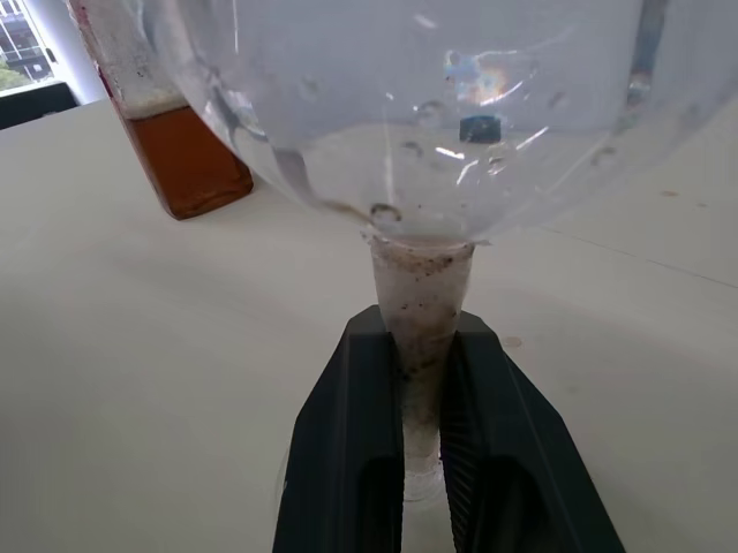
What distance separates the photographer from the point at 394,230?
6.2 centimetres

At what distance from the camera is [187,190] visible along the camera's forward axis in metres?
0.248

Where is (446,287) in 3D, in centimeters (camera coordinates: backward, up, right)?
(-6.8, -0.2, 1.3)

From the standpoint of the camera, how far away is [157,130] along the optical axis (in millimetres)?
226

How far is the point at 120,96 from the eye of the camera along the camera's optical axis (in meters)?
0.212

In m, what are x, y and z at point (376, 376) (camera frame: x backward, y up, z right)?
(-0.068, -0.015, 0.002)

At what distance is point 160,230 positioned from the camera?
253 millimetres

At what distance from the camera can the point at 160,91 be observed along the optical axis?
218 mm

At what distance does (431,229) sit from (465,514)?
4.3 centimetres

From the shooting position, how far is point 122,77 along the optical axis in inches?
8.22

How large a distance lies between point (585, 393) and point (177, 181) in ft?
0.708

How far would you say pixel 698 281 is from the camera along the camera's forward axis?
0.526 feet

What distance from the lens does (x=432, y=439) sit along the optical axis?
8.7 cm

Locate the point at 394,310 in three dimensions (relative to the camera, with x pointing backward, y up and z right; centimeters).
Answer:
(-7.2, -0.5, 0.5)
